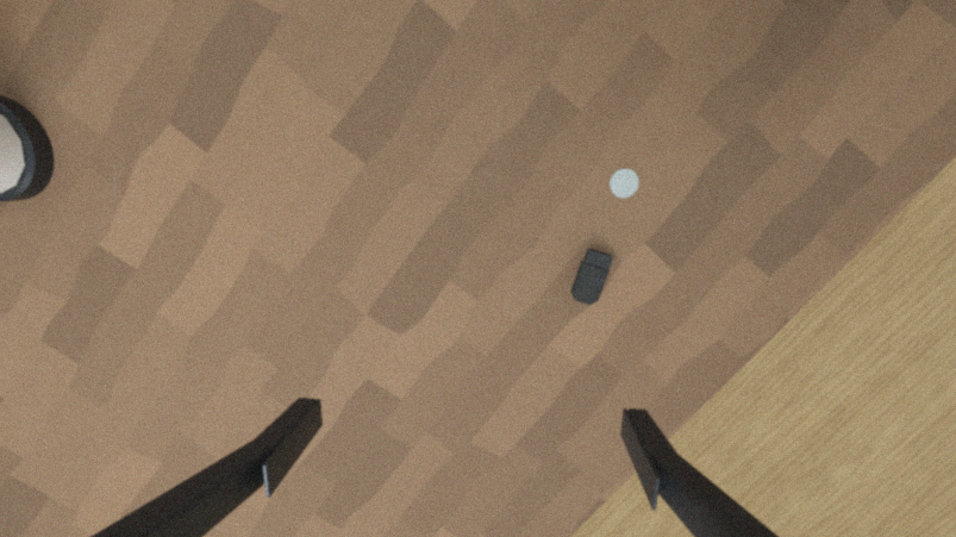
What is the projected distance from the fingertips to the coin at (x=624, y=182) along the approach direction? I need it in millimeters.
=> 272 millimeters
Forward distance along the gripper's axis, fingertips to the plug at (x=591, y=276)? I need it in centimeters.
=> 26.2 centimeters
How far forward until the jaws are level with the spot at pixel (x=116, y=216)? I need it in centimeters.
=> 27.5 centimeters
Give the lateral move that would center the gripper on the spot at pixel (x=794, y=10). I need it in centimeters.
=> right by 24.1 centimeters
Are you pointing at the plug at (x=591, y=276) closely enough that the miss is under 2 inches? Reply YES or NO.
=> NO
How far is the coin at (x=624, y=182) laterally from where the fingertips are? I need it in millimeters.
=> right by 113 millimeters
